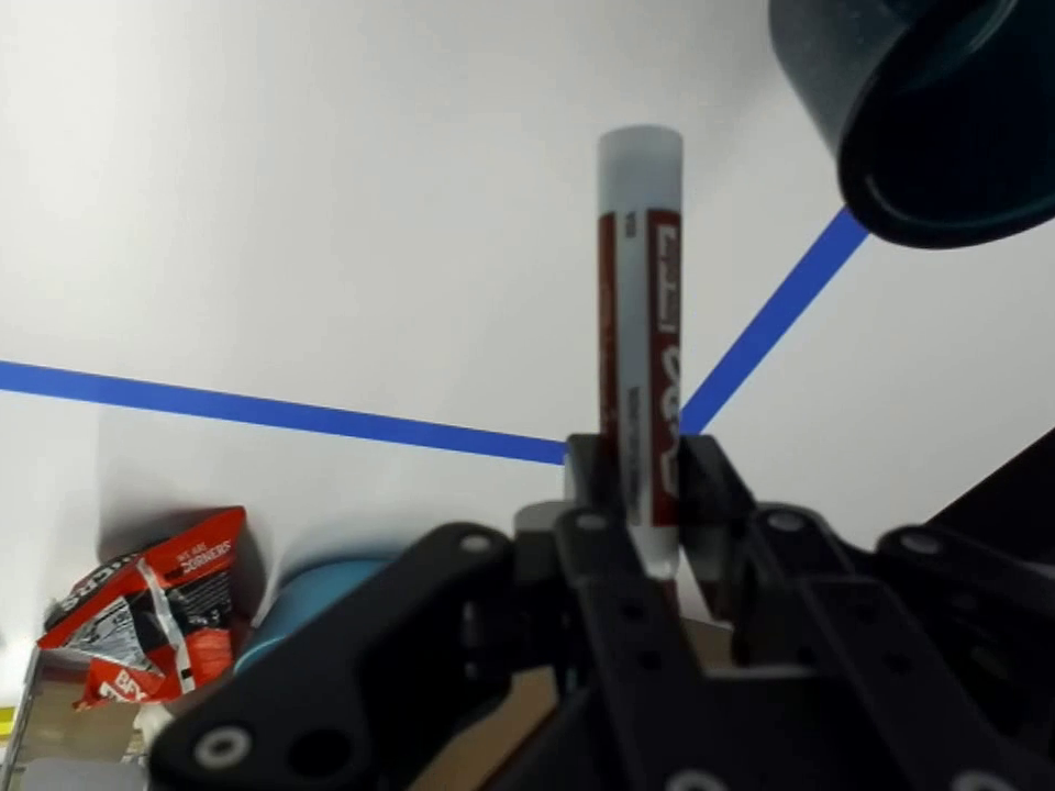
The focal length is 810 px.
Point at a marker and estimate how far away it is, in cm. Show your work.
Location: (640, 149)
Endpoints: (600, 353), (679, 353)
Span in pixels = 679 - 600 = 79 px
True span ≈ 1.6 cm
Depth = focal length * true span / span in pixels = 810 * 1.6 / 79 = 16.4 cm
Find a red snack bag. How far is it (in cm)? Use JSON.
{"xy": [141, 616], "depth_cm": 50.1}
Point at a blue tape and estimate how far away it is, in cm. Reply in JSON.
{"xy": [834, 254], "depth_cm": 39.7}
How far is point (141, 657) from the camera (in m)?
0.51
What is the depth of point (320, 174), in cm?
33.6
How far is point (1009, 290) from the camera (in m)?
0.43
